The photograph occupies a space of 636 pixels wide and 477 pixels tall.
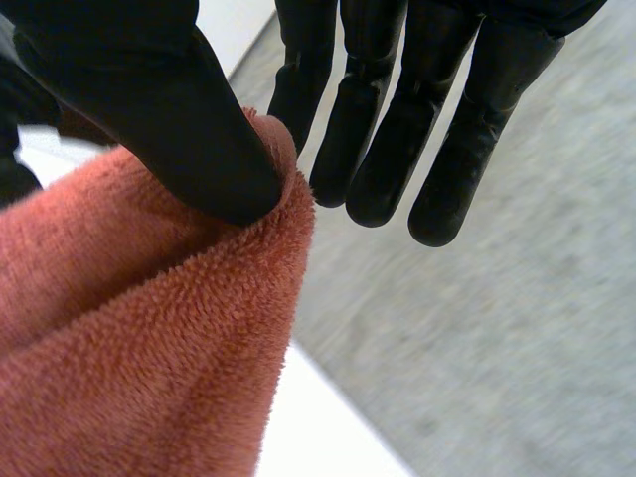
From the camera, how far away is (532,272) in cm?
58.2

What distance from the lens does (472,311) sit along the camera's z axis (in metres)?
0.612

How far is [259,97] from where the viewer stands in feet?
2.881

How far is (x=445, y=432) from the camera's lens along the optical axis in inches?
23.69

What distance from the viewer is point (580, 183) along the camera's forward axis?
22.49 inches

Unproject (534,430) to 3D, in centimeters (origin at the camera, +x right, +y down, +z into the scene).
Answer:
(31.2, 27.8, 55.1)

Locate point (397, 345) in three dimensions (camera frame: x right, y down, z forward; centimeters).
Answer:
(13.8, 18.5, 65.7)

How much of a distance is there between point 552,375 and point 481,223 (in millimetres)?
241

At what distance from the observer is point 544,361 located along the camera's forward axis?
55.9 cm

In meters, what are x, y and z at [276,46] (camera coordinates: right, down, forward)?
(-0.085, -0.426, 0.878)

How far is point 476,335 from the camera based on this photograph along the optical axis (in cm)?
60.4

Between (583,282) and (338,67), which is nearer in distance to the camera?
(583,282)

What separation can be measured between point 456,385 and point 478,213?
0.897 ft

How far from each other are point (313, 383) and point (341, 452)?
12.8cm

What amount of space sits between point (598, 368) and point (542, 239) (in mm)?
189

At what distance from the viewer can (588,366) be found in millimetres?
534

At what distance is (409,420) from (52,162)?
0.784m

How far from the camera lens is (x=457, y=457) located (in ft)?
1.934

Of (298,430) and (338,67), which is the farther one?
(338,67)

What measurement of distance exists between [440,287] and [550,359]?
18.1cm
